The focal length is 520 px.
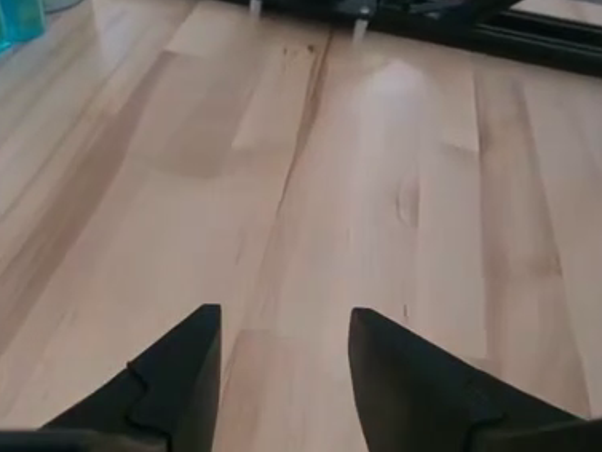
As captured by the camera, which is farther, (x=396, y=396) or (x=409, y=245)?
(x=409, y=245)

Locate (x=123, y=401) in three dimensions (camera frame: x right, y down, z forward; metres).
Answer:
(-0.022, 0.022, 0.062)

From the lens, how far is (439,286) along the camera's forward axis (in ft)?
1.06

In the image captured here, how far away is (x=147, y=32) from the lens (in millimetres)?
470

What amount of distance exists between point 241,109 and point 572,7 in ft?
1.44

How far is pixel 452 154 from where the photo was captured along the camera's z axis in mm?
417

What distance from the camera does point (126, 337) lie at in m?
0.26

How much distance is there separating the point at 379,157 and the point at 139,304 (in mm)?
213

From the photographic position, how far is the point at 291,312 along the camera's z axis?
290mm

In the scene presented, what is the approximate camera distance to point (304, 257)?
0.32 metres

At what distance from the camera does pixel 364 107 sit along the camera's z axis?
441 mm

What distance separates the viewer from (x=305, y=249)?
324 millimetres

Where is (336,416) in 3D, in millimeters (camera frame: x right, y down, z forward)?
(16, 93, 254)

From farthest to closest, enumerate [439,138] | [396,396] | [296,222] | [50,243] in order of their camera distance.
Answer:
[439,138], [296,222], [50,243], [396,396]

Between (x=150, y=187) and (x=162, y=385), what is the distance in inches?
11.22

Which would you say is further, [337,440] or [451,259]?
[451,259]

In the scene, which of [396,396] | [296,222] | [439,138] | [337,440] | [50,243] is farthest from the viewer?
[439,138]

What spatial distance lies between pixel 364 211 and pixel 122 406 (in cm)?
30.4

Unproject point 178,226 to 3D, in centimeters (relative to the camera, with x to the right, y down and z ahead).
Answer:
(-7.8, 0.0, 31.8)

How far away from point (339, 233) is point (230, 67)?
201mm

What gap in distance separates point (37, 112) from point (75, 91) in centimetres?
3.8

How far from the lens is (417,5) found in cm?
53.3

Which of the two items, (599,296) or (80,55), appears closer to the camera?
(599,296)
